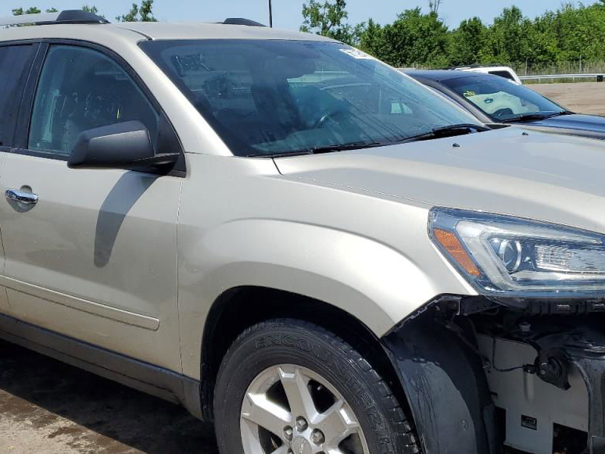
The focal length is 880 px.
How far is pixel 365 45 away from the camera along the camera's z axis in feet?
159

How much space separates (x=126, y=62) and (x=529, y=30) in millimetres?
59306

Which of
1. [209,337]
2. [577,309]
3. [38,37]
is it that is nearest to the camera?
[577,309]

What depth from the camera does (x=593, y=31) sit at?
222 feet

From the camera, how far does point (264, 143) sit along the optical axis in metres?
3.25

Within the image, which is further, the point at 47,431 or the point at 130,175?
the point at 47,431

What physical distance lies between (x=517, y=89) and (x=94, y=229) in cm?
691

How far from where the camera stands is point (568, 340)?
247 cm

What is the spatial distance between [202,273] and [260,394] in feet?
1.53

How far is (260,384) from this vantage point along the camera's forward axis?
2.94 m

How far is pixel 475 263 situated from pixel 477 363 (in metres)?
0.37

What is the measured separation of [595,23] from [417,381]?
76656 mm

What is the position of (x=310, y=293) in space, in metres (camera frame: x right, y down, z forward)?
(0.03, 0.20, 2.68)

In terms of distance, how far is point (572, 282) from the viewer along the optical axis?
245cm

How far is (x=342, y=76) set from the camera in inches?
154

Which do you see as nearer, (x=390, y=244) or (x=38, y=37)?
(x=390, y=244)

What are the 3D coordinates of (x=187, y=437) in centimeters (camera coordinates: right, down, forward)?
(-54, 100, 411)

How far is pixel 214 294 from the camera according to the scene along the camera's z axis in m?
3.02

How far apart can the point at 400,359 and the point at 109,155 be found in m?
1.28

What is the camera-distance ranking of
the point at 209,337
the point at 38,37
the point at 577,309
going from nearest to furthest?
the point at 577,309 → the point at 209,337 → the point at 38,37

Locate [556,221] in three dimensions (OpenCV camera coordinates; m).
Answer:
(0.74, -0.02, 2.55)

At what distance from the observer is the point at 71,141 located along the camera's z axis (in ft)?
12.3

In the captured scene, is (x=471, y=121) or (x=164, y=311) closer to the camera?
(x=164, y=311)
